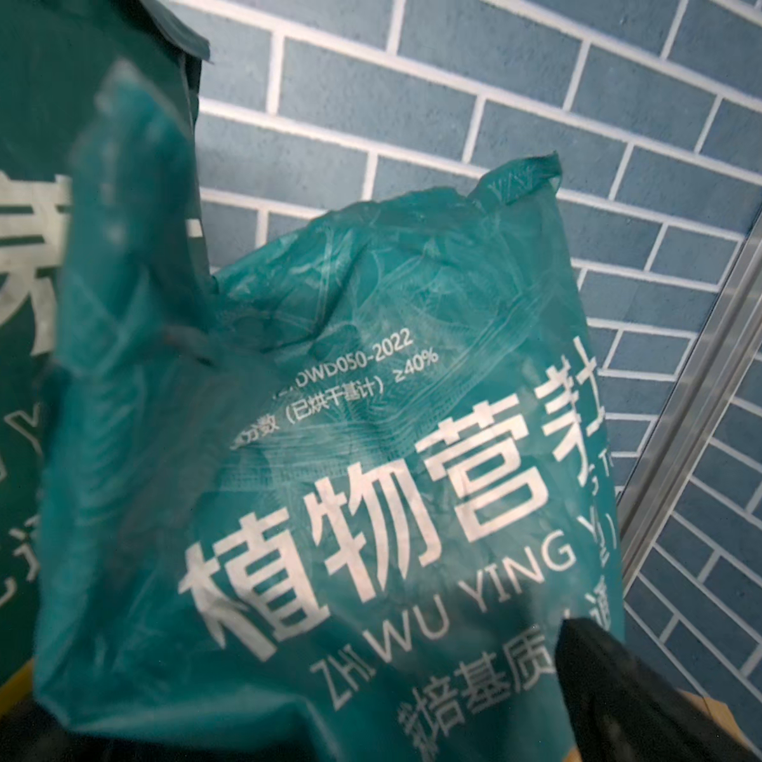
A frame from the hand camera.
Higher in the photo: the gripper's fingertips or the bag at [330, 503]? the bag at [330, 503]
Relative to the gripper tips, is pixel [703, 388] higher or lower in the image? higher
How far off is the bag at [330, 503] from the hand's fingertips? 3.2 centimeters
